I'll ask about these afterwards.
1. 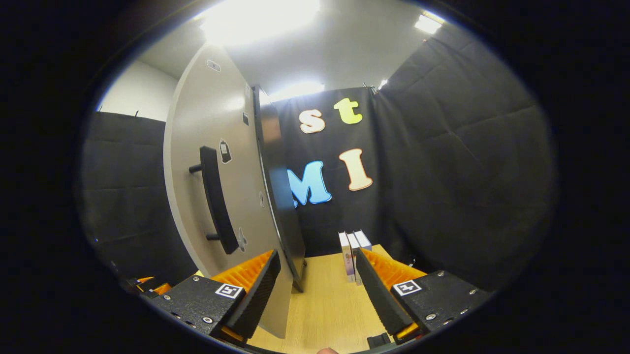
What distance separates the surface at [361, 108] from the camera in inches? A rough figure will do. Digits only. 41
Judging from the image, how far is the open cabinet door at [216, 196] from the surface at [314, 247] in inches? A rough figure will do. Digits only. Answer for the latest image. 36
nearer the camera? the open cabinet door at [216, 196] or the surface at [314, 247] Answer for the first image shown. open cabinet door at [216, 196]
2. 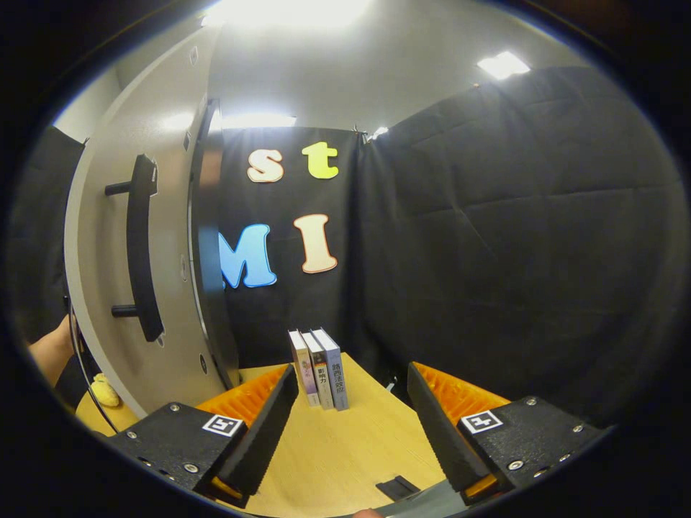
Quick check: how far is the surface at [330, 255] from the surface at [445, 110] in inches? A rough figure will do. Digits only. 37
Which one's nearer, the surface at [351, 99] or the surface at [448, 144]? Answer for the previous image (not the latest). surface at [448, 144]
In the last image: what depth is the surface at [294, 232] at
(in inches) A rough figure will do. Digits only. 39
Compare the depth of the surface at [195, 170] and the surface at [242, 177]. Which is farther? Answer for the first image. surface at [242, 177]
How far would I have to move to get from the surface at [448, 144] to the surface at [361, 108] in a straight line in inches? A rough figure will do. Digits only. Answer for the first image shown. 28
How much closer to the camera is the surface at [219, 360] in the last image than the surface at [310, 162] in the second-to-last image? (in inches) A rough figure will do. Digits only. 24
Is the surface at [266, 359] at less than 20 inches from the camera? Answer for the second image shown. No
